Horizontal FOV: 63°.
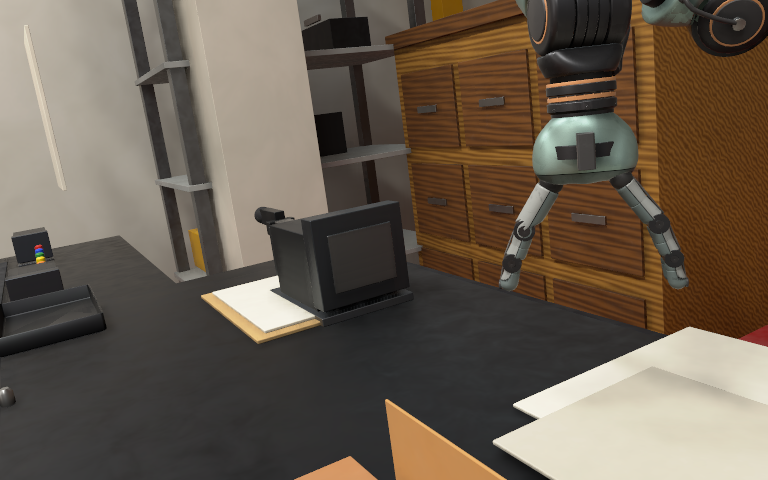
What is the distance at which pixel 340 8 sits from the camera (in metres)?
3.999

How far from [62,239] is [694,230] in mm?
3047

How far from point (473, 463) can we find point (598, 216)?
183.4cm

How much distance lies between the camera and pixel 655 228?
546mm

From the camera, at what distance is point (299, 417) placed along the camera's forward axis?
2.417 ft

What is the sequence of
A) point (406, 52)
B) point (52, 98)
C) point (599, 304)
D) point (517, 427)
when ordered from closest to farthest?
point (517, 427) → point (599, 304) → point (406, 52) → point (52, 98)

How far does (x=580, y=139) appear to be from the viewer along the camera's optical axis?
0.522 m

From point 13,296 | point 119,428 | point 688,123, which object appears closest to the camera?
point 119,428

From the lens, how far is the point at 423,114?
2912mm

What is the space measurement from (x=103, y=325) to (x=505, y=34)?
1.799 m

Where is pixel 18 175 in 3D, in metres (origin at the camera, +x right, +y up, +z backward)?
(-1.888, 0.333, -3.228)

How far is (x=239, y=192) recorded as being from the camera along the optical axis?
2443 mm

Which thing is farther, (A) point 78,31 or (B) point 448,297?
(A) point 78,31

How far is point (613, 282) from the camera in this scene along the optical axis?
215.9 cm

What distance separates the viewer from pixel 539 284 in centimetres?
246.7

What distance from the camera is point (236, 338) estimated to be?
1.039m

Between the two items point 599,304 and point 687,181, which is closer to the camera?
point 687,181

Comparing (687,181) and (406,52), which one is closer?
(687,181)

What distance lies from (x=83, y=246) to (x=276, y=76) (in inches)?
43.15

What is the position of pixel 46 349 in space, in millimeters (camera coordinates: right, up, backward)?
(-600, -195, -1112)

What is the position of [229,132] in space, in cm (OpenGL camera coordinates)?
(-59.2, 41.2, -239.5)

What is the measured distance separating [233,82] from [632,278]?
1607mm

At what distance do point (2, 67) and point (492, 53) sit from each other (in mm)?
2445
